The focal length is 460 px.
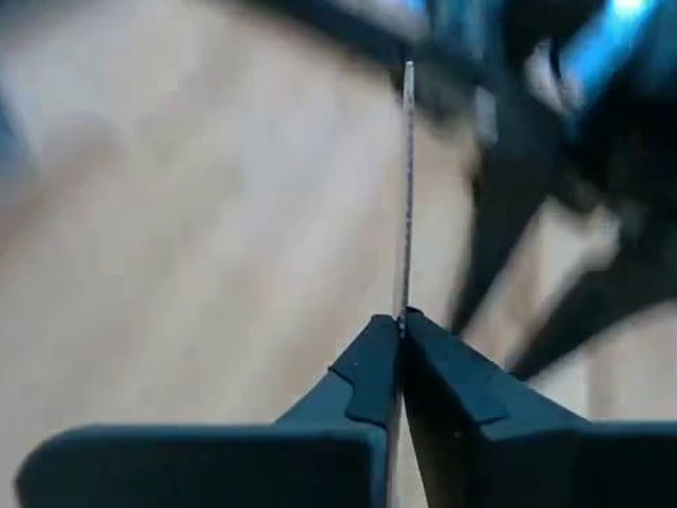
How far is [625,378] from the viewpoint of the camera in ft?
1.147

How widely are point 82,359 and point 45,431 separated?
3.8 cm

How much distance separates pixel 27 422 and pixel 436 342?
232 mm

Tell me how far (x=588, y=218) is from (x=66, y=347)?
26.4 cm

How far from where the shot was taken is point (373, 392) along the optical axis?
0.066 metres

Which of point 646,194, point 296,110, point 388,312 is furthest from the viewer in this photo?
point 296,110

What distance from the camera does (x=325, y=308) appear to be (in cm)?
30.9

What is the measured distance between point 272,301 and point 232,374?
5.6cm

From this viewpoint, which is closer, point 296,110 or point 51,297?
point 51,297

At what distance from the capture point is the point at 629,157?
148 millimetres

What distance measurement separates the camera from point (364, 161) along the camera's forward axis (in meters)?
0.407

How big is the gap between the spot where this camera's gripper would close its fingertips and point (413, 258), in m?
0.255

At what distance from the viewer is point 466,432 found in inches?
2.39

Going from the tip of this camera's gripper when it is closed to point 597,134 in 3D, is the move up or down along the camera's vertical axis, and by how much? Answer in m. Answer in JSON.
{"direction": "up", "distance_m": 0.061}

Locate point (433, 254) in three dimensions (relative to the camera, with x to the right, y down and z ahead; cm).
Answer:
(7.7, 0.1, 36.6)

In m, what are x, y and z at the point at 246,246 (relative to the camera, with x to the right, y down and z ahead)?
(-0.064, -0.005, 0.321)

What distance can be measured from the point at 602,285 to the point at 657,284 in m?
0.017

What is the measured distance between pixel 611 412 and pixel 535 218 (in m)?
0.252

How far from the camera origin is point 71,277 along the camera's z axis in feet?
0.903

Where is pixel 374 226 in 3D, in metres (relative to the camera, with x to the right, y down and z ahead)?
(0.029, -0.022, 0.365)

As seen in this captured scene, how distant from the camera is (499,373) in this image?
0.235 ft

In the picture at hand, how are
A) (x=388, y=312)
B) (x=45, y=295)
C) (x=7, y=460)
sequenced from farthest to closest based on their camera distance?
(x=388, y=312), (x=45, y=295), (x=7, y=460)

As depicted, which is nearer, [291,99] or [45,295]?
[45,295]

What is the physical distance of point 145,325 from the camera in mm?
270

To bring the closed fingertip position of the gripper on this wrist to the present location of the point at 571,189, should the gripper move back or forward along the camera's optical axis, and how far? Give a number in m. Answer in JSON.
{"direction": "forward", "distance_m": 0.050}

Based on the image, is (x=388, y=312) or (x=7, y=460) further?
(x=388, y=312)

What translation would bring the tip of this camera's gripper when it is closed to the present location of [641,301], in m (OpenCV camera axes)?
(0.090, -0.004, 0.044)
